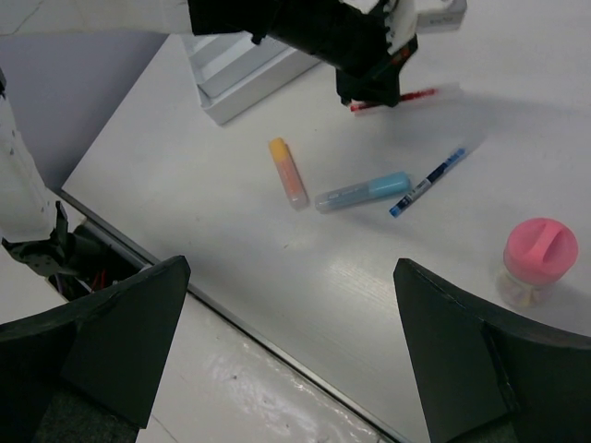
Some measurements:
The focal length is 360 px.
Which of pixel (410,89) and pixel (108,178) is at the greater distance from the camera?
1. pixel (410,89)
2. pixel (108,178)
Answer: 2
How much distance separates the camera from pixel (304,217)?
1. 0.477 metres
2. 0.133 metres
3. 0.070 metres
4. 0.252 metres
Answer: 1
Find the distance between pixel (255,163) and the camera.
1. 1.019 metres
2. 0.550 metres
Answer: 2
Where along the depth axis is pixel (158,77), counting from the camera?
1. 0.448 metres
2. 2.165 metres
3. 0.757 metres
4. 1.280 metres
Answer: 3
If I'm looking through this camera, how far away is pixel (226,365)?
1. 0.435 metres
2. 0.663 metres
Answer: 1
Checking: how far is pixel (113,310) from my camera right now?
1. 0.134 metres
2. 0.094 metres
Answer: 2
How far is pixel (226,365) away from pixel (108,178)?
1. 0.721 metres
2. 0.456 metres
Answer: 2
